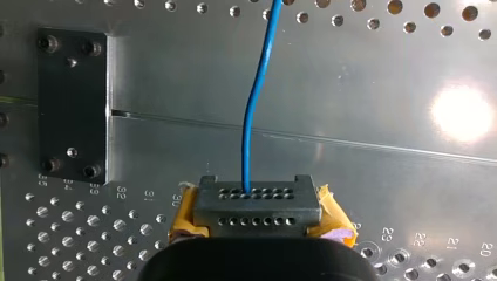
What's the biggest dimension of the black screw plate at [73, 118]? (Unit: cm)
9.8 centimeters

